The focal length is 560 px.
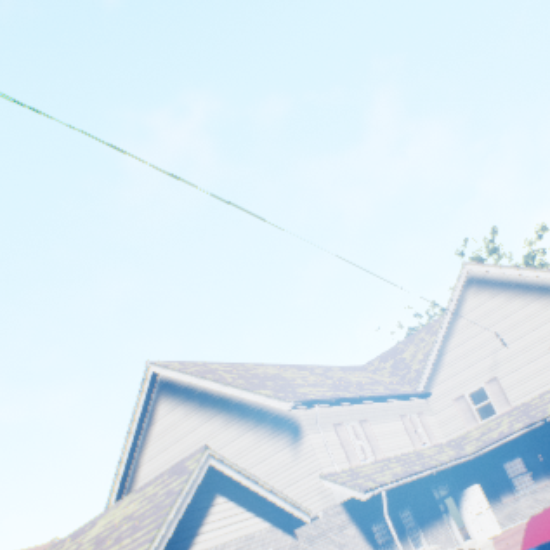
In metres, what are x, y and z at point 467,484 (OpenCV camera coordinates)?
(8.78, 9.64, 23.26)

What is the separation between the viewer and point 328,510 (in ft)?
54.0

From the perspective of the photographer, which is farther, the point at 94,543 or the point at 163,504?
the point at 94,543

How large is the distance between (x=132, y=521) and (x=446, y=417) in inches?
638

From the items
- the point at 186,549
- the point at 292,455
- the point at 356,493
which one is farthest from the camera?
the point at 292,455

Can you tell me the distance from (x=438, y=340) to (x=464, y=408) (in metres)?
3.38

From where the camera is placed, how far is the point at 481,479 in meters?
22.9

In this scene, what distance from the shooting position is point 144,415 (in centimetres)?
2233

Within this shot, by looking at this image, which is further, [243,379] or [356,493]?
[243,379]

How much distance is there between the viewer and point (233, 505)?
13.6 metres

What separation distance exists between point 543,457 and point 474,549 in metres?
12.6

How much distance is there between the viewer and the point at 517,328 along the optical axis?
2305 centimetres

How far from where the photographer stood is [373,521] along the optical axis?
16936 millimetres

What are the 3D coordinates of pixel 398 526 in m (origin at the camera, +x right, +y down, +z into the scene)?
(4.23, 8.74, 17.75)

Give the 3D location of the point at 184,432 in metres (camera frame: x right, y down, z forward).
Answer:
(-3.26, 6.03, 20.97)

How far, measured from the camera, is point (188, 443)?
68.2 ft

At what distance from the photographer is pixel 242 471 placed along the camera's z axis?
13.6 meters

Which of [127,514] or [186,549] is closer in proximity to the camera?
[186,549]

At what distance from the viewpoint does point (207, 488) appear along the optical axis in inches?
527

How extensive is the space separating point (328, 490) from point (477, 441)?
9.32m

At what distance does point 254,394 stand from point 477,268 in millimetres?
12340

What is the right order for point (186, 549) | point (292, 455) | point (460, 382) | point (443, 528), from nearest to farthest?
point (186, 549), point (292, 455), point (443, 528), point (460, 382)

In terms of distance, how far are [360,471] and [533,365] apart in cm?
1003
